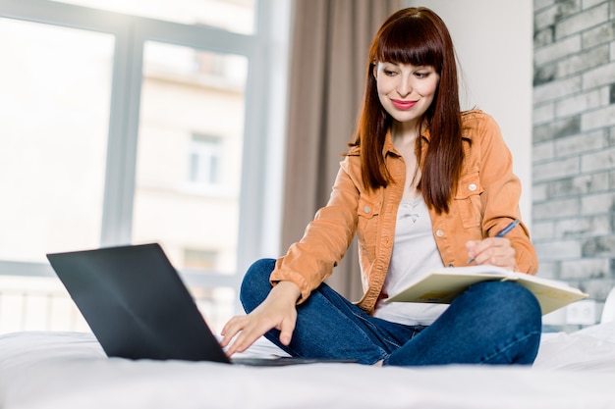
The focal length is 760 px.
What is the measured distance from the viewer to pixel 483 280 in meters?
1.15

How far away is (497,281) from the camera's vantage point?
113 centimetres

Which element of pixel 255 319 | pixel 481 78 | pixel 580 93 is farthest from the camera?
pixel 481 78

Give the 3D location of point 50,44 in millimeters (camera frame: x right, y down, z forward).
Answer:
(-1216, -758, 3582)

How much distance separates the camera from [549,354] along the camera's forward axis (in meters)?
1.64

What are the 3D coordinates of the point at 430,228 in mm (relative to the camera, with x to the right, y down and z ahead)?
(266, 51, 1634)

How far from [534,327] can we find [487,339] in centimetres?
7

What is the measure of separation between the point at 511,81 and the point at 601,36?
19.0 inches

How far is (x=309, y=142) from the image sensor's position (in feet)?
11.7

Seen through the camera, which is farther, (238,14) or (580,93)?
(238,14)

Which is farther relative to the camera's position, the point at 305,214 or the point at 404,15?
the point at 305,214

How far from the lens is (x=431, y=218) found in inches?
63.6

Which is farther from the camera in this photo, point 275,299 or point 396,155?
point 396,155

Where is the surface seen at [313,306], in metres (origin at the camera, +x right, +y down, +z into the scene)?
(0.01, 0.20, 1.45)

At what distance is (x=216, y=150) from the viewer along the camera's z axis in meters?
3.99

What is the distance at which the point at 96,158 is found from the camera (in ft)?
11.8

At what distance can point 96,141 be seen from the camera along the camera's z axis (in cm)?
362

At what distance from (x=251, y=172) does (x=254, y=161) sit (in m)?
0.06

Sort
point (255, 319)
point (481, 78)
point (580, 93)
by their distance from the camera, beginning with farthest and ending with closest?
1. point (481, 78)
2. point (580, 93)
3. point (255, 319)

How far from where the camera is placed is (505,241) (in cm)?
131

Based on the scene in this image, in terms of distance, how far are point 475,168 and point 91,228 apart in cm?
241

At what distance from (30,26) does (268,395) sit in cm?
322

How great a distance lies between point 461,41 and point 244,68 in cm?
111
